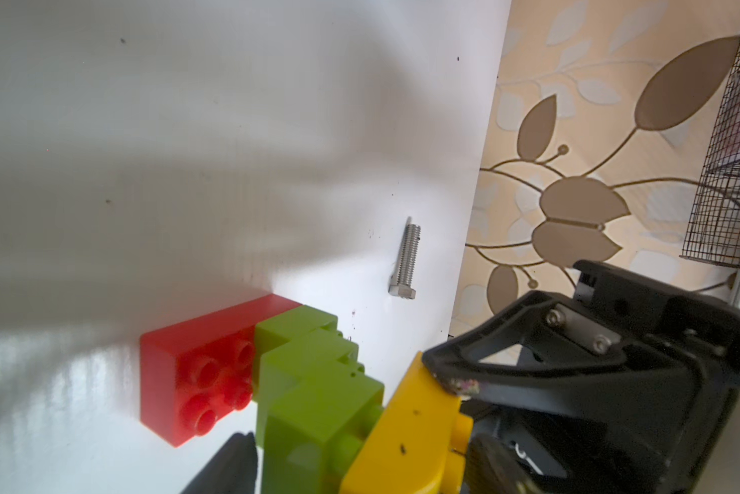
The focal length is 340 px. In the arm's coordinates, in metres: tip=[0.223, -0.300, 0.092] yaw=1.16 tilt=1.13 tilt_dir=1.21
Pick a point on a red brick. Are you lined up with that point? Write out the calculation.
Red brick: pixel (195, 372)
Going straight down, the gripper lands at: (224, 388)
Offset right in the picture ≈ -0.008 m
Offset up in the picture ≈ 0.013 m
Picture right, in the arm's axes = (cos(yaw), sin(yaw)) = (cos(1.16), sin(1.16)) = (0.399, 0.917)
Picture up, in the arm's axes = (-sin(yaw), cos(yaw)) = (-0.917, 0.399)
Move = offset right × picture right + offset up × picture up = -0.008 × (0.399, 0.917) + 0.013 × (-0.917, 0.399) = (-0.015, -0.002) m
Goal = tip + move = (0.223, -0.300) + (-0.015, -0.002) = (0.208, -0.302) m
Distance to move = √((-0.015)² + (-0.002)²) = 0.015 m
Lined up (within 0.02 m)? 0.015 < 0.02, so yes
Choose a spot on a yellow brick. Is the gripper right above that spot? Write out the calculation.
Yellow brick: pixel (398, 456)
Going straight down, the gripper lands at: (224, 388)
Offset right in the picture ≈ -0.009 m (measured parallel to the ground, though from here the point appears right of the landing spot)
Offset up in the picture ≈ 0.017 m (measured parallel to the ground, though from here the point appears below the landing spot)
Picture right, in the arm's axes = (cos(yaw), sin(yaw)) = (cos(1.16), sin(1.16)) = (0.399, 0.917)
Picture up, in the arm's axes = (-sin(yaw), cos(yaw)) = (-0.917, 0.399)
Move = offset right × picture right + offset up × picture up = -0.009 × (0.399, 0.917) + 0.017 × (-0.917, 0.399) = (-0.019, -0.001) m
Goal = tip + move = (0.223, -0.300) + (-0.019, -0.001) = (0.204, -0.301) m
Distance to move = √((-0.019)² + (-0.001)²) = 0.019 m
Lined up (within 0.02 m)? 0.019 < 0.02, so yes
